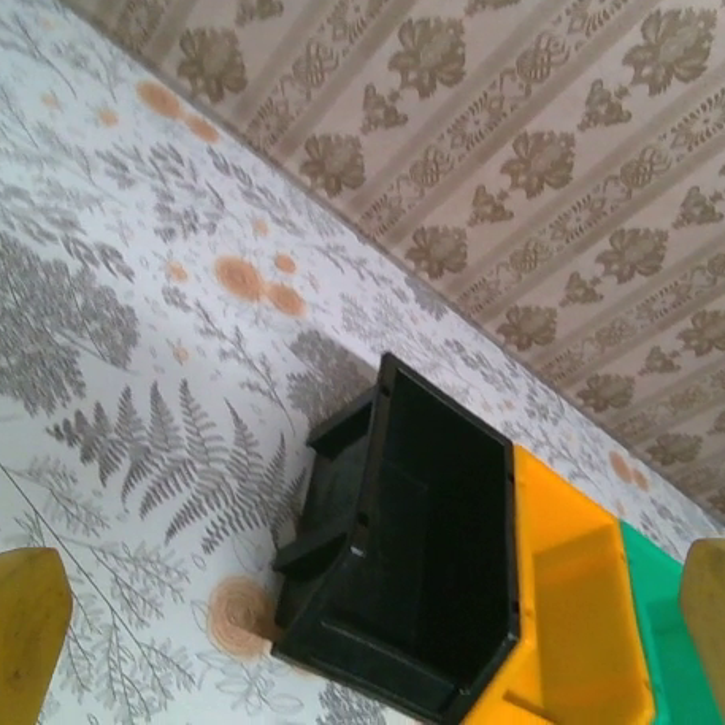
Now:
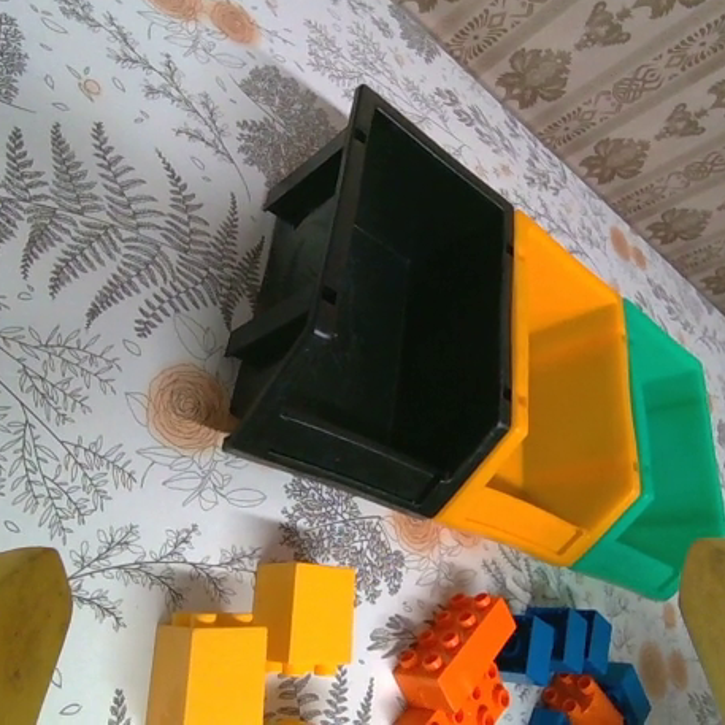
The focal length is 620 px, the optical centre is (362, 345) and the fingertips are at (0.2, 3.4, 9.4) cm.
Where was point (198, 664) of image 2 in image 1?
out of view
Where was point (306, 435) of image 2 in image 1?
[342, 643]
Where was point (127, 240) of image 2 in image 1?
[200, 472]
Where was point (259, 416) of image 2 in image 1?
[304, 623]
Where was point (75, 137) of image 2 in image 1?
[167, 391]
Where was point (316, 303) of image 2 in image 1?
[353, 526]
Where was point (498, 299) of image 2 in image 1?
[502, 521]
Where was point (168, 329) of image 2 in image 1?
[228, 546]
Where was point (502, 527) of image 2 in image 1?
out of view
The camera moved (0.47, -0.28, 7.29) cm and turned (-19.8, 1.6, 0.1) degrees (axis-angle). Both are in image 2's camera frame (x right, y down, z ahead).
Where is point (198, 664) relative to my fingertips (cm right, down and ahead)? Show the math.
Same point in image 1: out of view, so can't triangulate
Depth ≈ 21.7 cm
Right of the camera = (x − centre x) × depth ÷ focal length = (198 − 362) × 21.7 ÷ 620 = -5.7 cm
Down from the camera = (y − centre y) × depth ÷ focal length = (664 − 345) × 21.7 ÷ 620 = 11.2 cm
Offset = (right, down, depth) − fingertips = (-5.7, 11.2, 21.7) − (0.2, 3.4, 9.4) = (-5.9, 7.8, 12.3) cm
Between the fingers? no
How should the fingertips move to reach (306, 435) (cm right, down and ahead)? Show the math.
Same point in image 1: (342, 643)
Lens distortion: small, but the point shifts too little to triangulate reliably
Depth ≈ 26.4 cm
Right of the camera = (x − centre x) × depth ÷ focal length = (306 − 362) × 26.4 ÷ 620 = -2.4 cm
Down from the camera = (y − centre y) × depth ÷ focal length = (435 − 345) × 26.4 ÷ 620 = 3.8 cm
Offset = (right, down, depth) − fingertips = (-2.4, 3.8, 26.4) − (0.2, 3.4, 9.4) = (-2.6, 0.4, 17.0) cm
Between the fingers? no
